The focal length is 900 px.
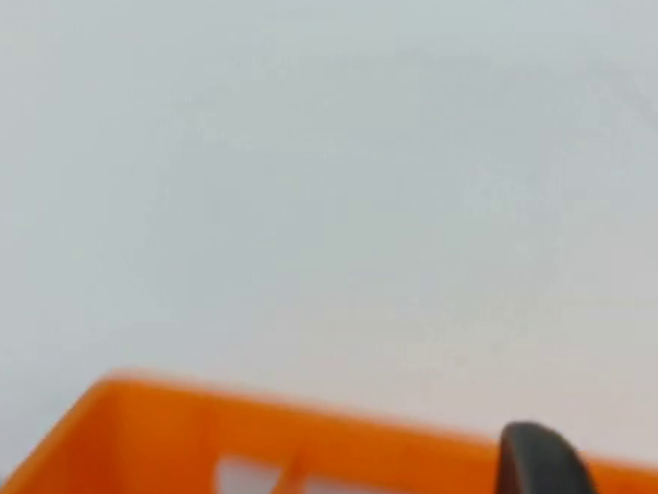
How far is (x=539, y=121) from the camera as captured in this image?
0.312m

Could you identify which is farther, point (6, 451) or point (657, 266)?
point (6, 451)

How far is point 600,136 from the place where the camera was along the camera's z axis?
0.309 metres

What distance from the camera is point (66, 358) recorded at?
0.408 m

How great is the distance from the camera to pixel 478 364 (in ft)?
1.169

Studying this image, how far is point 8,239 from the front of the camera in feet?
1.264

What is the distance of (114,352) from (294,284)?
0.315 feet

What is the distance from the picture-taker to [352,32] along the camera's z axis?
12.34 inches

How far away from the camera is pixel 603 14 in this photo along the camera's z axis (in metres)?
0.294

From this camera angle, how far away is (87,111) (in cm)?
34.9

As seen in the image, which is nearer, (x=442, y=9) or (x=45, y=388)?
(x=442, y=9)

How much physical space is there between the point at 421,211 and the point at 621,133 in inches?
2.84

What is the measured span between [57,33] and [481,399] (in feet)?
0.711

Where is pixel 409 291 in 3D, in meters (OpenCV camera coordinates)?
(0.031, 0.017, 0.350)

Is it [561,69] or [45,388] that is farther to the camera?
[45,388]

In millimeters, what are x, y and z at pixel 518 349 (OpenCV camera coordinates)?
(72, 39, 350)

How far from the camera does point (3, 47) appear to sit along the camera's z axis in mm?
346

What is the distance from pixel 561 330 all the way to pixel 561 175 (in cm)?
6.1

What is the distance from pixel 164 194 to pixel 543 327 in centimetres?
15.4

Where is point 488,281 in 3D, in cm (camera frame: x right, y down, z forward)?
(5.9, 1.3, 34.0)

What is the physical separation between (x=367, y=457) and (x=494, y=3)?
0.532ft
